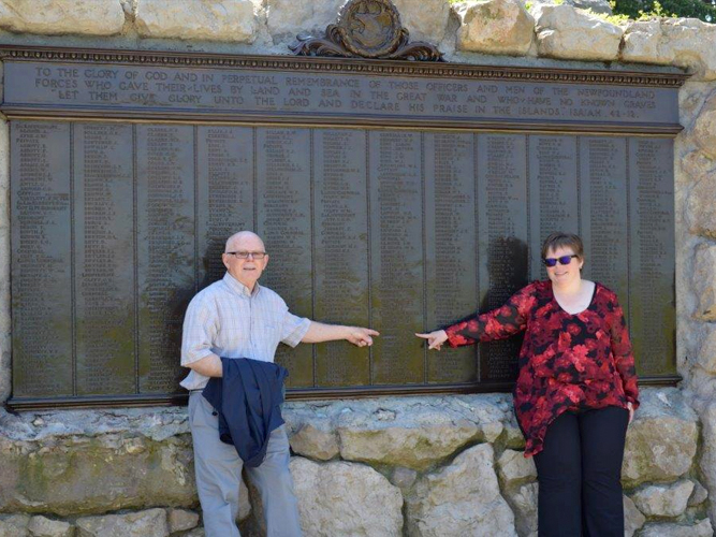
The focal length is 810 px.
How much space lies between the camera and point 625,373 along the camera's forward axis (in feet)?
16.1

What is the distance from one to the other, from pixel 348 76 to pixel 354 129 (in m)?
0.34

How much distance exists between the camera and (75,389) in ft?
15.7

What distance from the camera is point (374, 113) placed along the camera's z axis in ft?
17.2

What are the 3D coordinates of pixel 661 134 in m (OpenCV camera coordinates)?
(2.11, -0.93, 5.63)

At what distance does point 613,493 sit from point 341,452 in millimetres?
1621

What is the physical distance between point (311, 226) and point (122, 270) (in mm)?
1188

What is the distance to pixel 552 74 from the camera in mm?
5487

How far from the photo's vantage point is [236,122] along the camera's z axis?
506 centimetres

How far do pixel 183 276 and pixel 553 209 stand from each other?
249 cm

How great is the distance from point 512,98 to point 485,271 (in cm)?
118

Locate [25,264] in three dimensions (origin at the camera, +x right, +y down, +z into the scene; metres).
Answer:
(-1.96, -0.02, 4.76)

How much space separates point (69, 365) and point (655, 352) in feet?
12.6

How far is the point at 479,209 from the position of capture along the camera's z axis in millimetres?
5371

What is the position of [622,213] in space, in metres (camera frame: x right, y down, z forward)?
(1.81, -0.38, 5.56)

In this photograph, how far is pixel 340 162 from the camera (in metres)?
5.20

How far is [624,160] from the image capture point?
18.3 feet

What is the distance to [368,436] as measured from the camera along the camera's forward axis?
5.02 meters
